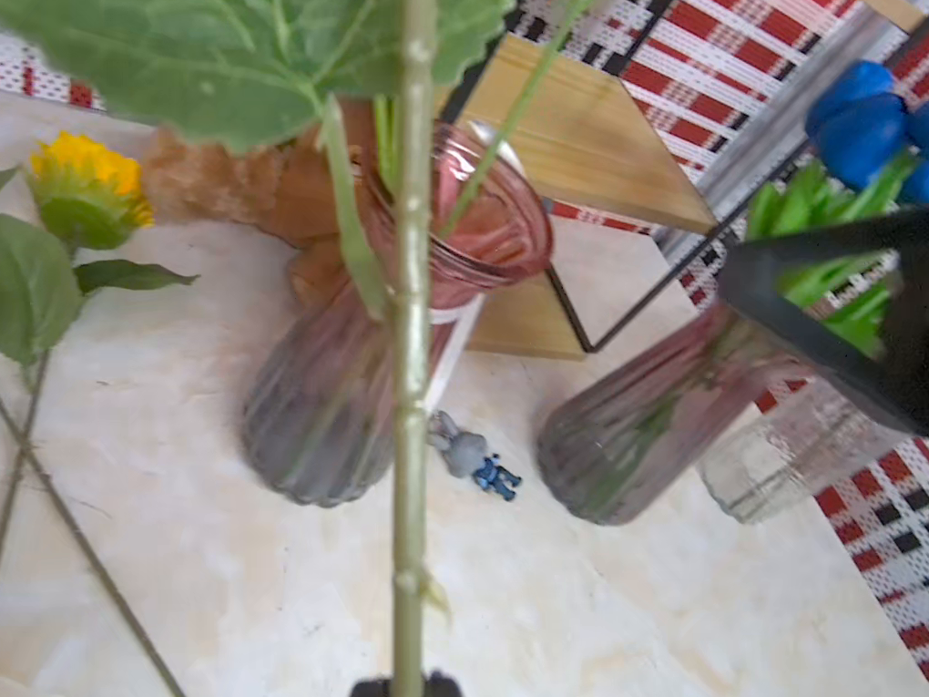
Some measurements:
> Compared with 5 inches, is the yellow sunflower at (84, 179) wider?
No.
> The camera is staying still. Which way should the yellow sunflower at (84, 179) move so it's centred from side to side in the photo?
right
